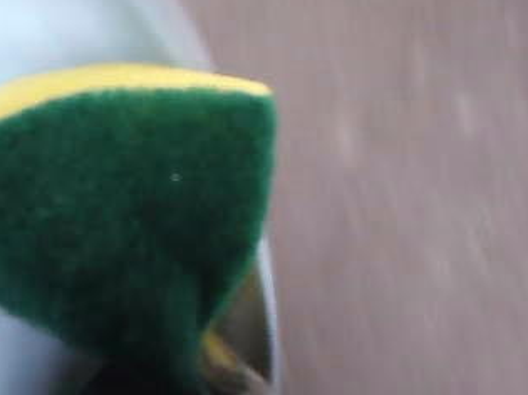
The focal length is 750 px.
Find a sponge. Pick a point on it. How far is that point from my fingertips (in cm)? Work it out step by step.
Where the fingertips would meet: at (168, 351), depth: about 13.4 cm
Sponge: at (98, 210), depth: about 11.5 cm
Ahead = object depth - fingertip depth = 11.5 - 13.4 = -1.9 cm
Right of the fingertips: about -1.1 cm
Down from the fingertips: about -2.5 cm
Distance = sqrt(ahead^2 + right^2 + down^2) = sqrt((-1.9)^2 + (-1.1)^2 + (-2.5)^2) = 3.3 cm
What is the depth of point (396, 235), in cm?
38.2
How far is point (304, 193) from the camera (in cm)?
37.7
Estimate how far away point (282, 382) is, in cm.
32.7
